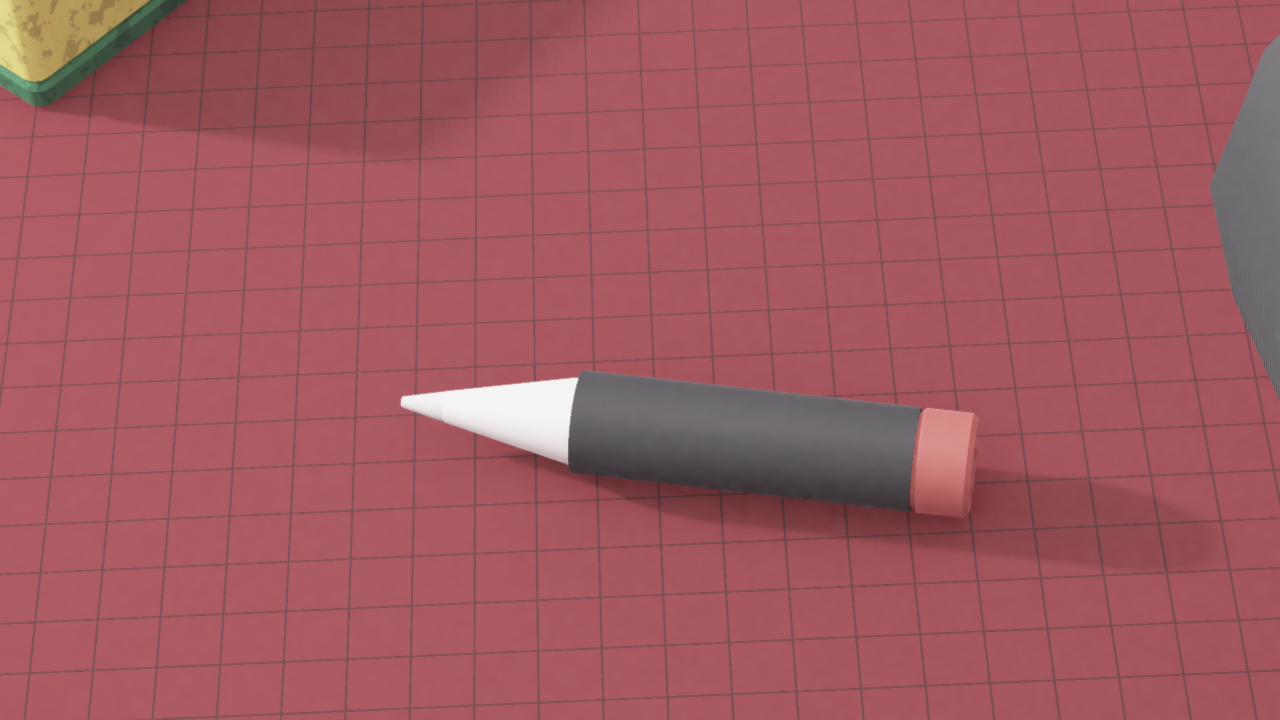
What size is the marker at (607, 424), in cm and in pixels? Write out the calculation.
True size ≈ 10.5 cm
Edges: (401, 402), (975, 466)
Size in pixels = sqrt((975 - 401)^2 + (466 - 402)^2) = 578 px
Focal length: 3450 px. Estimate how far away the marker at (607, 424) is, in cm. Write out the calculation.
Distance from the camera = focal length * true size / size in pixels = 3450 * 10.5 / 578 = 62.7 cm
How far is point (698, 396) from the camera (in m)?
0.613
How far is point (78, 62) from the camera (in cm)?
69.4
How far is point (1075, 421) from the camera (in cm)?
63.0
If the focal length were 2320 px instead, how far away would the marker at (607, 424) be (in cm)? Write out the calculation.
Distance from the camera = focal length * true size / size in pixels = 2320 * 10.5 / 578 = 42.1 cm
